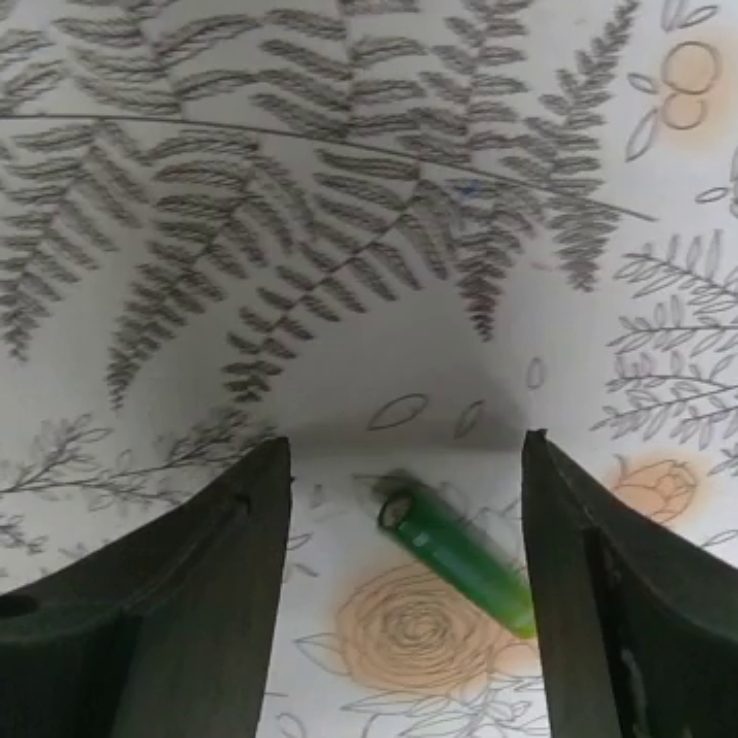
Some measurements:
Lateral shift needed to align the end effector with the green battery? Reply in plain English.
For the green battery: 0.3 cm right.
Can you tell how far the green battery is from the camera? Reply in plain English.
Looks like 16.1 cm.
